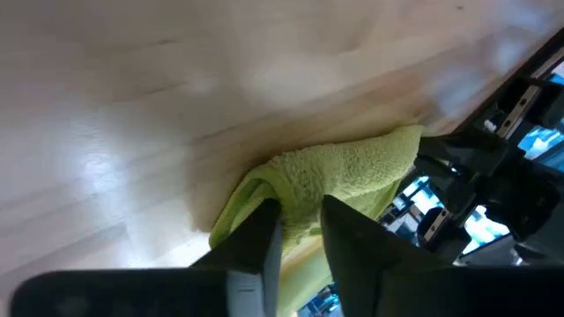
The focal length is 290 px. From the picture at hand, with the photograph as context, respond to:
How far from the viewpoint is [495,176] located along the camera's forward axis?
0.813 ft

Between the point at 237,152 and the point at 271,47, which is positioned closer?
the point at 271,47

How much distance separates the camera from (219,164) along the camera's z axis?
3.28 inches

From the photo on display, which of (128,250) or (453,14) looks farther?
(453,14)

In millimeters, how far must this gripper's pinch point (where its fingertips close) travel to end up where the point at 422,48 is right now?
83

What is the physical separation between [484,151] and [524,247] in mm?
79

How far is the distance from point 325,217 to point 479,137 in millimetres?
224

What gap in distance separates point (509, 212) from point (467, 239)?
4.7 centimetres

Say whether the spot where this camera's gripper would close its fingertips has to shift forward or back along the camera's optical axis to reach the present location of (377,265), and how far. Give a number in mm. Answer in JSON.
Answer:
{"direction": "back", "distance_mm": 49}

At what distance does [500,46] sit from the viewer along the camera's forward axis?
238 mm

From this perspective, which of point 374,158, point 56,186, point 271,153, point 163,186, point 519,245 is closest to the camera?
point 56,186

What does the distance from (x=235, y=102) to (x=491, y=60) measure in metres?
0.286

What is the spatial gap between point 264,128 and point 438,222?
270 millimetres

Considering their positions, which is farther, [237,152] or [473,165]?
[473,165]

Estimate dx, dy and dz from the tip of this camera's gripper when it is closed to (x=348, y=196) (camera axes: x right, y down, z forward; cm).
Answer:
(2.4, 0.2, 3.5)

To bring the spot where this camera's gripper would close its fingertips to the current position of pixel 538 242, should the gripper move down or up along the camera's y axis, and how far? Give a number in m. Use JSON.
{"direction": "down", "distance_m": 0.045}

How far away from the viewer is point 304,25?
62 mm

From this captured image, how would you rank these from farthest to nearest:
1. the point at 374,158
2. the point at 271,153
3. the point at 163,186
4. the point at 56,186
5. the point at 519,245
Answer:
1. the point at 519,245
2. the point at 374,158
3. the point at 271,153
4. the point at 163,186
5. the point at 56,186

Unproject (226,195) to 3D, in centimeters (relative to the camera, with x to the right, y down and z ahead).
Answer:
(-1.9, 1.4, 10.3)

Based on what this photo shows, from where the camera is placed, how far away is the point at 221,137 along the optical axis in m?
0.073

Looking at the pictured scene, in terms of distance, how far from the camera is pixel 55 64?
37 mm

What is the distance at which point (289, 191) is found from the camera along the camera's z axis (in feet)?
0.342

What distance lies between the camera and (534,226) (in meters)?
0.214

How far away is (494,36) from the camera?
0.197 meters

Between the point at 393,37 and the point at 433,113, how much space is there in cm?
19.6

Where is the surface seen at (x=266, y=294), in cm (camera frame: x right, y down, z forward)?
(-0.3, 3.2, 6.7)

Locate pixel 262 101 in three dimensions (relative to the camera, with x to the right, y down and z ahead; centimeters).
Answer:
(-0.5, -1.4, 7.3)
